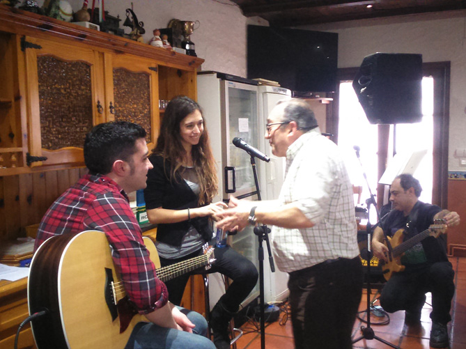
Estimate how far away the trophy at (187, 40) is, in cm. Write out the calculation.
Edge pixels: (188, 20), (189, 55)
True size across the line of sight ≈ 25.4 cm
Size in the image = √((189 - 188)² + (55 - 20)²) = 35 px
Focal length ≈ 460 px
Distance from the camera = focal length × true size / size in the image = 460 × 25.4 / 35 = 333.8 cm
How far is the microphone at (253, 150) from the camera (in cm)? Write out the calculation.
Edge pixels: (233, 138), (268, 162)
True size across the line of sight ≈ 21.2 cm
Size in the image = √((268 - 233)² + (162 - 138)²) = 42 px
Distance from the camera = focal length × true size / size in the image = 460 × 21.2 / 42 = 232.2 cm
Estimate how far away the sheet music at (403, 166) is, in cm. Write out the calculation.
Edge pixels: (378, 183), (427, 149)
True size across the line of sight ≈ 46.1 cm
Size in the image = √((427 - 378)² + (183 - 149)²) = 60 px
Distance from the camera = focal length × true size / size in the image = 460 × 46.1 / 60 = 353.4 cm
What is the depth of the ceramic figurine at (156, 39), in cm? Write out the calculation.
Edge pixels: (156, 28), (156, 46)
True size across the line of sight ≈ 11.4 cm
Size in the image = 46 - 28 = 18 px
Distance from the camera = focal length × true size / size in the image = 460 × 11.4 / 18 = 291.3 cm
